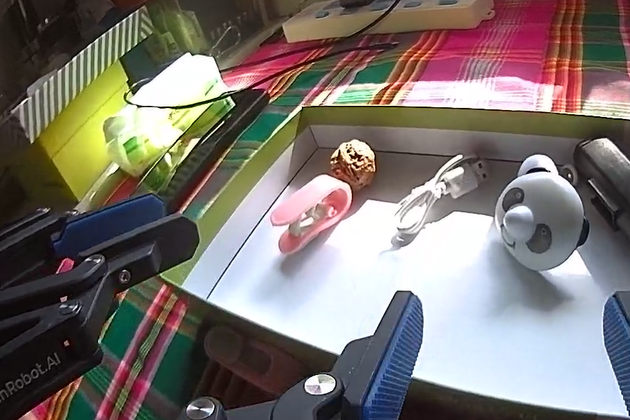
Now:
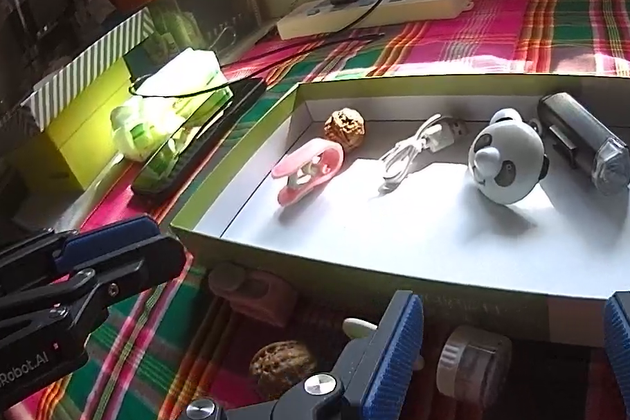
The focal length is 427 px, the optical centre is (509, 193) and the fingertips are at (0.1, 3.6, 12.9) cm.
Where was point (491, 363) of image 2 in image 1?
out of view
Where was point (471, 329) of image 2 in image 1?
out of view
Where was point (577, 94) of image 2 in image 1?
[618, 140]
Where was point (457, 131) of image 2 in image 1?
[481, 174]
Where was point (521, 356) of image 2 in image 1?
out of view
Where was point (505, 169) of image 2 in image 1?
[540, 233]
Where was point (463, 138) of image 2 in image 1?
[488, 182]
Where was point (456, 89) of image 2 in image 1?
[480, 124]
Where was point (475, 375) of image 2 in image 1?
out of view
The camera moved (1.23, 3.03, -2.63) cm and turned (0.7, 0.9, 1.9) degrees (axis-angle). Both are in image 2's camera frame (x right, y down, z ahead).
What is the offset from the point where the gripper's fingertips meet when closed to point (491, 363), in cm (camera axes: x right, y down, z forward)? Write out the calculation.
In image 1: out of view, so can't triangulate
Depth by eye ≈ 13.0 cm
Right of the camera ≈ -0.6 cm
Down from the camera ≈ 5.5 cm
From the fingertips = (right, down, depth) - fingertips = (-0.6, 5.5, 13.0) - (0.1, 3.6, 12.9) = (-0.7, 1.9, 0.1) cm
If I closed now, would that point be between the fingertips? no
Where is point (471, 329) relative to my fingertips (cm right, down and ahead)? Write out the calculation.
In image 1: out of view, so can't triangulate
Depth by eye ≈ 14.2 cm
Right of the camera ≈ -1.3 cm
Down from the camera ≈ 4.7 cm
From the fingertips = (right, down, depth) - fingertips = (-1.3, 4.7, 14.2) - (0.1, 3.6, 12.9) = (-1.4, 1.1, 1.3) cm
If I closed now, would that point be between the fingertips? maybe
